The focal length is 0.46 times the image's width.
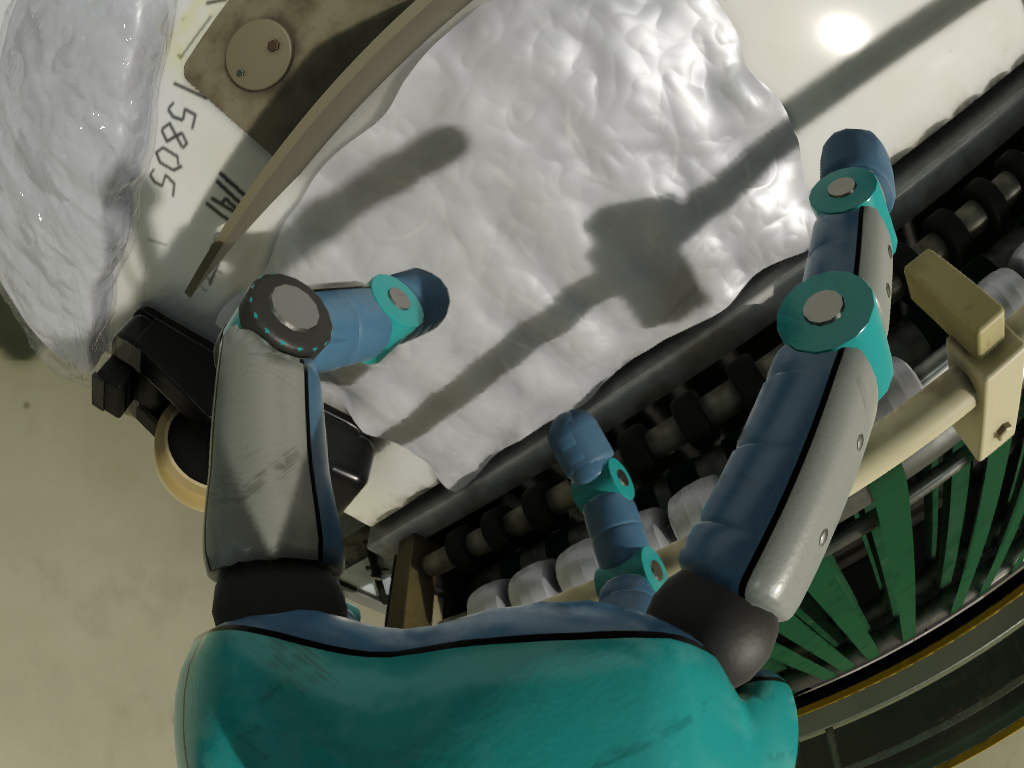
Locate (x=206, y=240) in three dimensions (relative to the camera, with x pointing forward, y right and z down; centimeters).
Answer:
(20.4, -15.8, -7.4)

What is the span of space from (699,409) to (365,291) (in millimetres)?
186

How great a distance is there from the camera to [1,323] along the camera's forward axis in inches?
24.29

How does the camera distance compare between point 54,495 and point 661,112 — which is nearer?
point 661,112

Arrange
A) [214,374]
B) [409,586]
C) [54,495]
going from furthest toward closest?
[54,495] > [409,586] > [214,374]

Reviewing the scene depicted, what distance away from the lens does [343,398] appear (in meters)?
0.264

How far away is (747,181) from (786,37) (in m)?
0.073

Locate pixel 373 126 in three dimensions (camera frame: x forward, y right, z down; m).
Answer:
(0.167, -0.056, -0.104)

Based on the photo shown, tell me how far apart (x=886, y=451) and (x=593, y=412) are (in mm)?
168

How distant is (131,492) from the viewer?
758 millimetres

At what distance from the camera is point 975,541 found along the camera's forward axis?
0.803 ft

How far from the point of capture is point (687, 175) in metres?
0.181

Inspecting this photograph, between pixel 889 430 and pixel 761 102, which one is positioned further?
pixel 761 102

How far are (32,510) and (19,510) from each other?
0.030m

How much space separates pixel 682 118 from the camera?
0.540ft

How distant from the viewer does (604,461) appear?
0.424 feet

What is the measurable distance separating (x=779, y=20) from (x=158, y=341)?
0.350m

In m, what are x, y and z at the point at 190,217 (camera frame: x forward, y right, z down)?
(0.195, -0.165, -0.085)

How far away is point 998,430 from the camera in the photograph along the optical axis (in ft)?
0.330

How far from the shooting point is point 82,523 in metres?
0.632

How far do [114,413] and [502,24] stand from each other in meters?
0.283

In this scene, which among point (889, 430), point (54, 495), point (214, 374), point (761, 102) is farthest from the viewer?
point (54, 495)
